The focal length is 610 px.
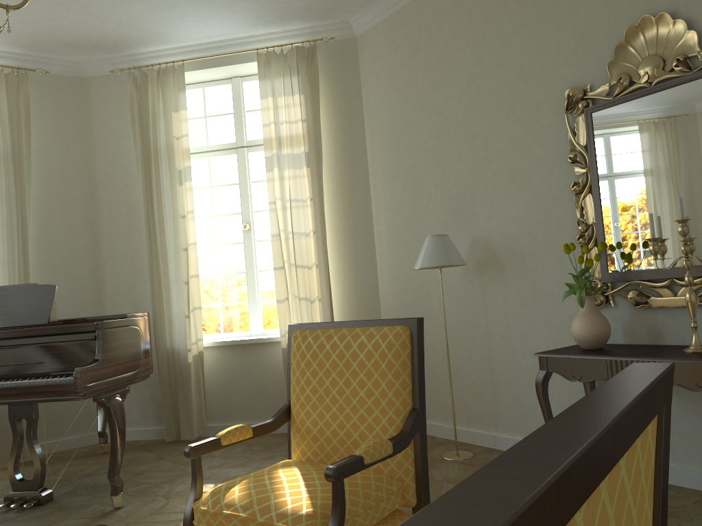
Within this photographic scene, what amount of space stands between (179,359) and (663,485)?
5.17 m

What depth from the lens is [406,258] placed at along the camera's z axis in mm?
5061

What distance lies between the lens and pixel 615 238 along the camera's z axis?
3.51 metres

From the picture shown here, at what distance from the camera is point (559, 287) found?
388 cm

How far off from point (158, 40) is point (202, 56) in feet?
1.36

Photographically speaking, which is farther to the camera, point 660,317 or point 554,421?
point 660,317

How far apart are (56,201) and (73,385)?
279cm

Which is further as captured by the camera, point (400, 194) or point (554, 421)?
point (400, 194)

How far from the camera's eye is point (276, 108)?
5384mm

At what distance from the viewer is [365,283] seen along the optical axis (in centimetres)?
539

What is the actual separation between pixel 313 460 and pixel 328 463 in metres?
0.08

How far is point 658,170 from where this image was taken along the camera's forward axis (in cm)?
330

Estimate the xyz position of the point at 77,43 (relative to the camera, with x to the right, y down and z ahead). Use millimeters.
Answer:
(-2416, -1943, 5377)

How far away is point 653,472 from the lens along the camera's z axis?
2.23 ft

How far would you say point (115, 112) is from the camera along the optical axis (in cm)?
582

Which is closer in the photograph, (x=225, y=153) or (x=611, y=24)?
(x=611, y=24)

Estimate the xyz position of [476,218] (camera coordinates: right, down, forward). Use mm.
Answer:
(915, -322, 4422)

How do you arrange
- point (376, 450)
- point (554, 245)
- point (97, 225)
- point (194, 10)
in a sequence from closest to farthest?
1. point (376, 450)
2. point (554, 245)
3. point (194, 10)
4. point (97, 225)

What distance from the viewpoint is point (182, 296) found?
5398 mm

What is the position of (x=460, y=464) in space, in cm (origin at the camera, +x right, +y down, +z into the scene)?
(73, 134, 404)

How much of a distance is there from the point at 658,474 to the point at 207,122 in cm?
584

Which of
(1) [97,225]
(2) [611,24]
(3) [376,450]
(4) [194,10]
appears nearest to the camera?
(3) [376,450]

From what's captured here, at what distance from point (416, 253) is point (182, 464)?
2462mm
